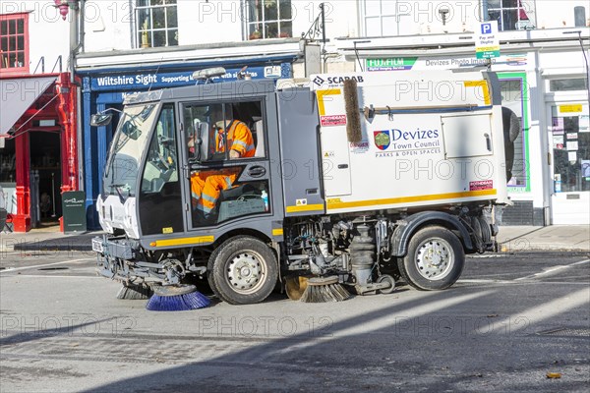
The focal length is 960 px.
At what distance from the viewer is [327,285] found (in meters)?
11.2

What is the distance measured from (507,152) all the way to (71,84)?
14132 mm

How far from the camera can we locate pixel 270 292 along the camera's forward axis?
1134 cm

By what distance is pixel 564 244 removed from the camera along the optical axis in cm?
1744

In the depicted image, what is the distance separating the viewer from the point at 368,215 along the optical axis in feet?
38.4

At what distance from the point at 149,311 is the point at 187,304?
0.44m

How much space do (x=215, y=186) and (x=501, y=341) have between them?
3.97 metres

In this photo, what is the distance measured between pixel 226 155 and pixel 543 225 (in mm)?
11386

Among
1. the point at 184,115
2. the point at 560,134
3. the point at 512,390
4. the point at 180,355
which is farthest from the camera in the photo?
the point at 560,134

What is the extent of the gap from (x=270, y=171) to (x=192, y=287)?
5.36 ft

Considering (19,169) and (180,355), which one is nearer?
(180,355)

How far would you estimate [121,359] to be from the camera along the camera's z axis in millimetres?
8445

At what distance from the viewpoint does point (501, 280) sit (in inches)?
504

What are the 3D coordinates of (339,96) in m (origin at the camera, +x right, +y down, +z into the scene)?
(0.53, -1.19, 11.39)

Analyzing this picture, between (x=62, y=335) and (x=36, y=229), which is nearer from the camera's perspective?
(x=62, y=335)

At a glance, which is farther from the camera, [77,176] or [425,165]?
[77,176]

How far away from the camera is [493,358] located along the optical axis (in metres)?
8.05

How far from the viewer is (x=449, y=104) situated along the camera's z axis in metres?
11.7

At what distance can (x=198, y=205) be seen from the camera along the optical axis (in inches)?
439

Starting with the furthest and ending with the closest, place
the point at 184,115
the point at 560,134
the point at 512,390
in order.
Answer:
the point at 560,134 → the point at 184,115 → the point at 512,390

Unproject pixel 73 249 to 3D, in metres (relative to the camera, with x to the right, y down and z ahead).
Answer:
(-4.70, 1.11, 20.28)

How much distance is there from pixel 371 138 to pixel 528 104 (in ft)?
33.6

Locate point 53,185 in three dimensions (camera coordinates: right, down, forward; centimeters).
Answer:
(-634, -30, 2516)
